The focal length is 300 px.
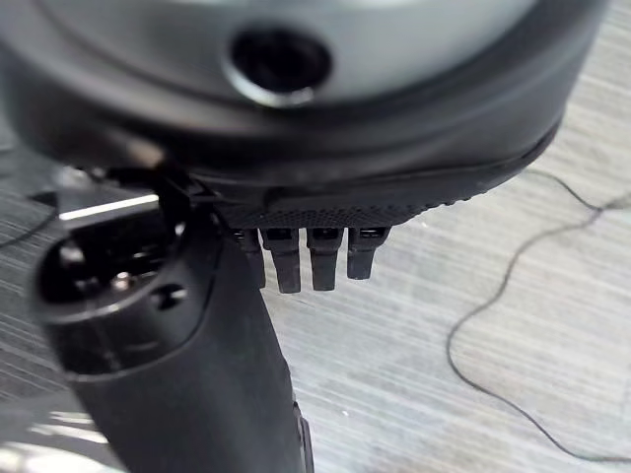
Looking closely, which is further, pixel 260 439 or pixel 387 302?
pixel 387 302

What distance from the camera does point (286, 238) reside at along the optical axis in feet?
0.400

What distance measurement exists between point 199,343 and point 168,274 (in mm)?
16

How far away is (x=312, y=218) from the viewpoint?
9.0 cm

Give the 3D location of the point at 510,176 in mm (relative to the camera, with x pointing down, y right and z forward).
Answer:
(-19, 53, 81)

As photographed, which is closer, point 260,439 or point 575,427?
point 260,439

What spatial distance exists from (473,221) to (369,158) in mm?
630

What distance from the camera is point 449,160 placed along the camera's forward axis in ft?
0.227

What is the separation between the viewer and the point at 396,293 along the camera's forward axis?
2.021 feet

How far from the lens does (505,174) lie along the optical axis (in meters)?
0.078

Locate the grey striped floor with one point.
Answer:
(512, 246)

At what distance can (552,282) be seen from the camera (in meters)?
0.586

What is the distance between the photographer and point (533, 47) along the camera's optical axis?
0.054m

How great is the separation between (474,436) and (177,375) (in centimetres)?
71.4

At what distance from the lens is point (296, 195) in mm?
75

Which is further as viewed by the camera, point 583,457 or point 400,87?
point 583,457

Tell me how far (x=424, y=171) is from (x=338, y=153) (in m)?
0.024

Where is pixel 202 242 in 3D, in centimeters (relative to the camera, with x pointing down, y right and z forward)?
(-0.1, -2.3, 6.2)
